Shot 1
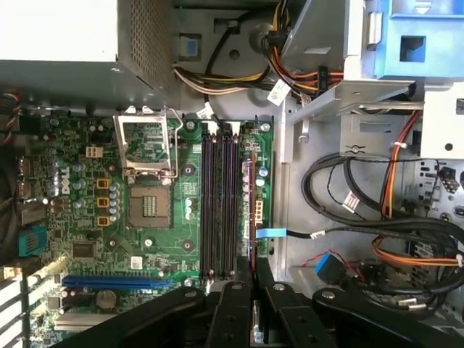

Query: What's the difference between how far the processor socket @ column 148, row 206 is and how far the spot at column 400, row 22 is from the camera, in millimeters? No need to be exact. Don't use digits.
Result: one hundred sixty-three millimetres
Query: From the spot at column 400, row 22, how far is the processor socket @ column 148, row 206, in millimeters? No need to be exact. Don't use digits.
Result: two hundred forty-three millimetres
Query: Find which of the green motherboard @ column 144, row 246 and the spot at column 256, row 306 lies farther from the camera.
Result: the green motherboard @ column 144, row 246
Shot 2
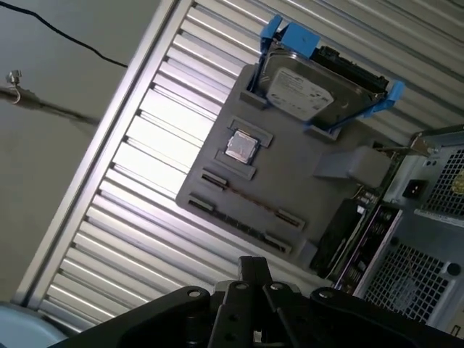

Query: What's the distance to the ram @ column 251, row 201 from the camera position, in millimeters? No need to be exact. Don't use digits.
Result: three hundred seventy millimetres
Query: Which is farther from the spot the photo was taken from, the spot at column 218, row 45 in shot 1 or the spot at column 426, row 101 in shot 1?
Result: the spot at column 218, row 45 in shot 1
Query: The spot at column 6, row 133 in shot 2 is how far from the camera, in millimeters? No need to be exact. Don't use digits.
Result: one thousand one hundred thirty-nine millimetres
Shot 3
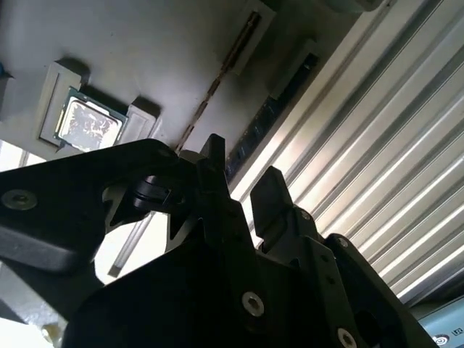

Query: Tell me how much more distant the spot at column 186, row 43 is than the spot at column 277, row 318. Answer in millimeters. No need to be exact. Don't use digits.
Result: ninety-nine millimetres
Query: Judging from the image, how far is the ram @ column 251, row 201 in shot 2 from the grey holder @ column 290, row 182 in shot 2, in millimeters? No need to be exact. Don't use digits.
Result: fifty-seven millimetres
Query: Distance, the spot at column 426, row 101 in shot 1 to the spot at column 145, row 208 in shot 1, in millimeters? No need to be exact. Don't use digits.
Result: two hundred forty-one millimetres
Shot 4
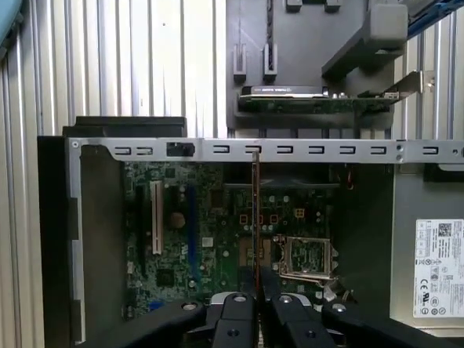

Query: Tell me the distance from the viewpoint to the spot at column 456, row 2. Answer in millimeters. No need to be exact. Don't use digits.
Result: two hundred thirty-nine millimetres
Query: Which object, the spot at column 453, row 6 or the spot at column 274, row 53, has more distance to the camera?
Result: the spot at column 274, row 53
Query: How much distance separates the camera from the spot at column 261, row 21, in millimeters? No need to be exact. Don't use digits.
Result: three hundred seventy-four millimetres
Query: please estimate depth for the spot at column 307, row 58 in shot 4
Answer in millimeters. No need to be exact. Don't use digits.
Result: three hundred seventy-six millimetres
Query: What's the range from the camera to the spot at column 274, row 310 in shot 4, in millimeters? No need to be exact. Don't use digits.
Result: one hundred four millimetres
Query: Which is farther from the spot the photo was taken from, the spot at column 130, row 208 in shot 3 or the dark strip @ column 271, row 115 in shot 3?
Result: the dark strip @ column 271, row 115 in shot 3
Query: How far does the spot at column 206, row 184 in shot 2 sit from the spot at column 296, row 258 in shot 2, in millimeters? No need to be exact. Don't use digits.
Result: one hundred fifty-three millimetres
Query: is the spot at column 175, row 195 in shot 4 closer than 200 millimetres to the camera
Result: nope
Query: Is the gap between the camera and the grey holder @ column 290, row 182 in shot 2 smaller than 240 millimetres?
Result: nope
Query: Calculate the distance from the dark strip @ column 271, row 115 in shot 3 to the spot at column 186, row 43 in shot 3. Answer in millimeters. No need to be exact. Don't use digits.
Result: sixty-five millimetres
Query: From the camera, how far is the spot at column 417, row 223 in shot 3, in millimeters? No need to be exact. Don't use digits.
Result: two hundred forty-three millimetres
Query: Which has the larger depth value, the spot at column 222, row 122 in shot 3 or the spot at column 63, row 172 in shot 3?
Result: the spot at column 222, row 122 in shot 3
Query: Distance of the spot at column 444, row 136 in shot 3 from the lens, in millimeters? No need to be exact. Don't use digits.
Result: two hundred five millimetres
